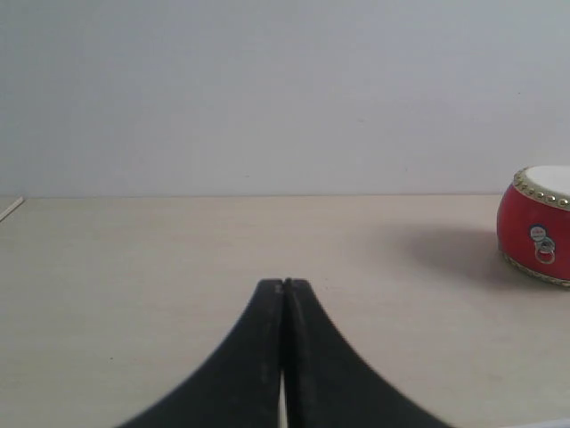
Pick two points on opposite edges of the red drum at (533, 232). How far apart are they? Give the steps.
Actual size ~ 12.8 cm
Edges: (533, 167), (533, 275)
Apparent size = 275 - 167 = 108 px
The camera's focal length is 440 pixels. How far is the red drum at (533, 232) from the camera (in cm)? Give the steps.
Distance from the camera = focal length * actual size / apparent size = 440 * 12.8 / 108 = 52.1 cm
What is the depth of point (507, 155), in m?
0.695
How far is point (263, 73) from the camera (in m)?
0.618
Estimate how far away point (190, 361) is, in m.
0.383
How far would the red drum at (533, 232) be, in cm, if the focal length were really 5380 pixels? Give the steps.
Distance from the camera = focal length * actual size / apparent size = 5380 * 12.8 / 108 = 637.6 cm
